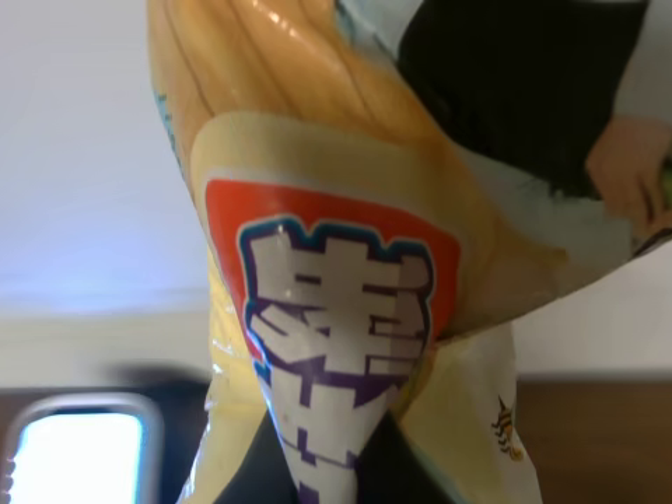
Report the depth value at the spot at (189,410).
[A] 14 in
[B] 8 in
[A]
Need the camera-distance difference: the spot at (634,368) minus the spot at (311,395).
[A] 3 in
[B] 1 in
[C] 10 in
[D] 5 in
[C]
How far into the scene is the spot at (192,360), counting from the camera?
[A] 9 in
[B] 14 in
[B]
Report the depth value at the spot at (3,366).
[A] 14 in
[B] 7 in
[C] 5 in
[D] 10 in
[A]
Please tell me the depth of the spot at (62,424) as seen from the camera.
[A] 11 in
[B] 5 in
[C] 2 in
[A]
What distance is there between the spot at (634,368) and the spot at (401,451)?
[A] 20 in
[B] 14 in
[B]
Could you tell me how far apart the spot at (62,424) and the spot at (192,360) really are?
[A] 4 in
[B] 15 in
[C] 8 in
[A]
